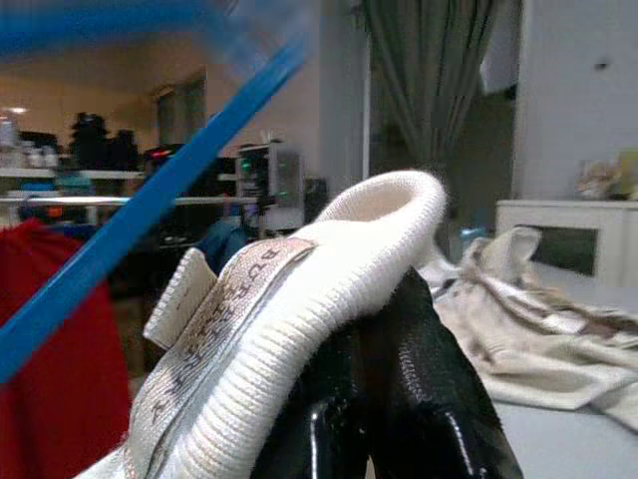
Looking through the camera, the point at [351, 282] is about 6 centimeters away.
The distance from the camera to the point at [361, 250] is 7 centimeters.
The point at [238, 340] sits 6 centimeters from the camera.
In this photo, of the point at [384, 181] and the point at [554, 400], the one closer to the camera is the point at [384, 181].
In camera coordinates, the point at [223, 296] has a depth of 7 centimeters.
The z-distance from the camera to the point at [473, 328] is 49 centimeters.
The distance of the point at [554, 400] from the point at [238, 340] is about 41 centimeters.
